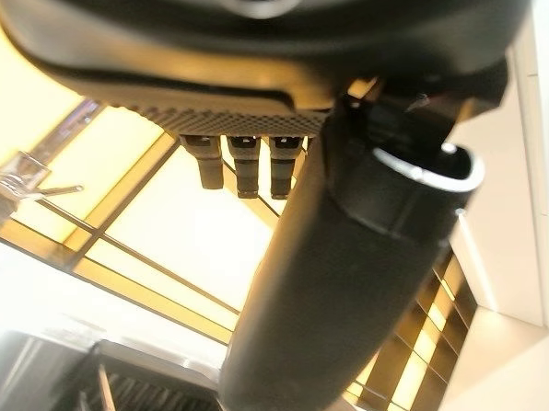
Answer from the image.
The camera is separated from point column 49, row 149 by 0.323 m.
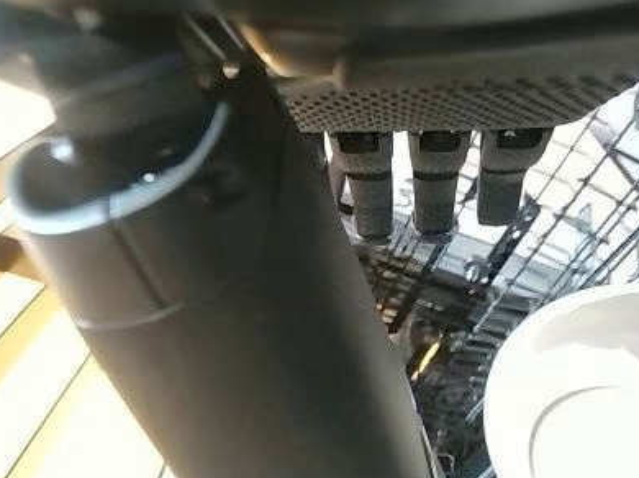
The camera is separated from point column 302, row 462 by 0.062 m.
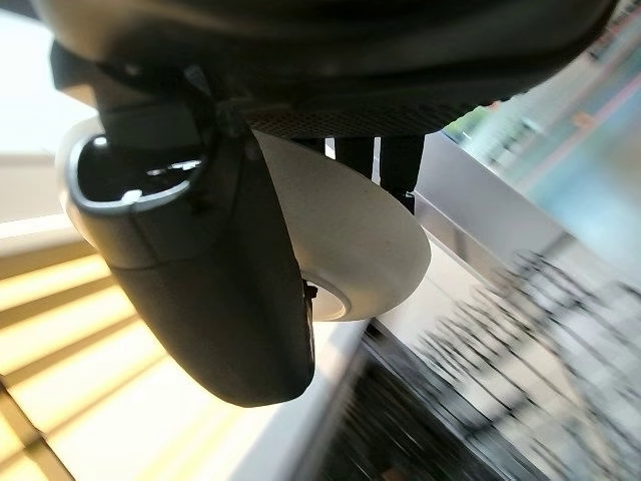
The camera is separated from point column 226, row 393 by 0.068 m.
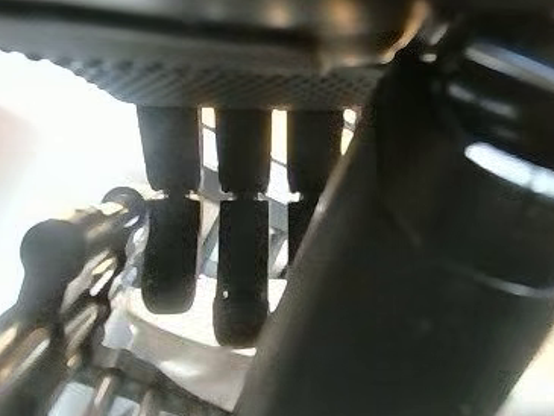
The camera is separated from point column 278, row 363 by 0.067 m.
